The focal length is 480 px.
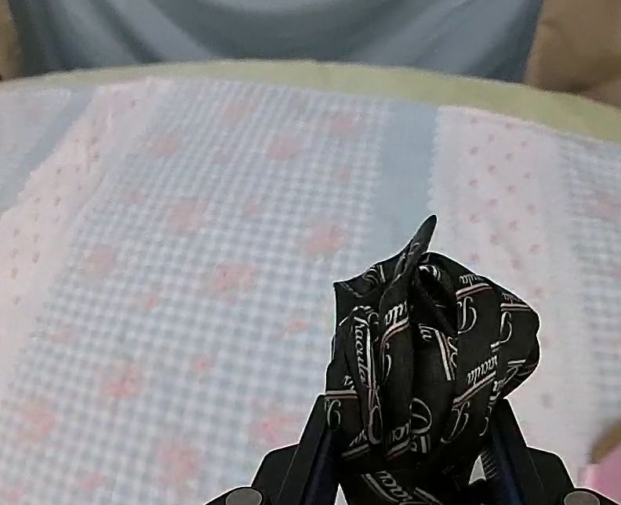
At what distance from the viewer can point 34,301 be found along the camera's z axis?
419mm

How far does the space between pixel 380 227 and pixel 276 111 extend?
0.234 metres

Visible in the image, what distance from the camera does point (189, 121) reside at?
0.587 metres

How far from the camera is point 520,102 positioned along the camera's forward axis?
60.5 centimetres

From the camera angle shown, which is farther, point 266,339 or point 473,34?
point 473,34

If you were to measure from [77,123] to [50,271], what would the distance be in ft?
0.897

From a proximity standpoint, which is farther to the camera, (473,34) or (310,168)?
(473,34)

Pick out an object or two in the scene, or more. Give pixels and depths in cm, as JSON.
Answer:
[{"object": "bed", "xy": [117, 296], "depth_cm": 41.7}]

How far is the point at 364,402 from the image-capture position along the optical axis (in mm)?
98

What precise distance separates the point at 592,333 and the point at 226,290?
32.2 centimetres

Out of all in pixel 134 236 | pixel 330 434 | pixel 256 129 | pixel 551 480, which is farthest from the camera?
pixel 256 129

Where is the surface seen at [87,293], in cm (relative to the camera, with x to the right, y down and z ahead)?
(-21.3, 3.3, 42.1)

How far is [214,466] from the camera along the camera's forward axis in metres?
0.312

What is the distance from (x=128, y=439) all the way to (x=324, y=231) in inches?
9.94

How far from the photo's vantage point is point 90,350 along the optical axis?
381 mm

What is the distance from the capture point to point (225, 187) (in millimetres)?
500

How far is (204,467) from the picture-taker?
312 mm

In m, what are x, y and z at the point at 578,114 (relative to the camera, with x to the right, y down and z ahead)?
(0.370, -0.210, 0.593)
